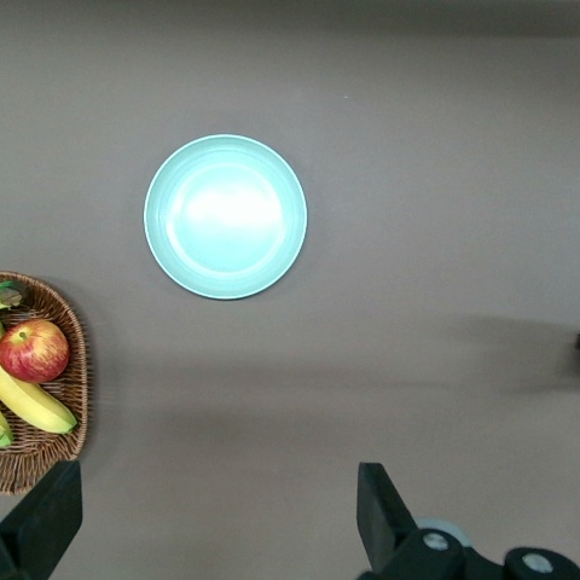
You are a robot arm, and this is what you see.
[INFO] wrist-cam vertical offset from the tool axis to the mint-green plate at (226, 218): Up 12.1 centimeters.
[INFO] jaw tips to the red apple at (33, 349) forward along the gripper's axis: 36.1 centimeters.
[INFO] TCP advance needed to reach the mint-green plate: 43.0 centimeters.
[INFO] lateral correction for the red apple at (33, 349): Left.
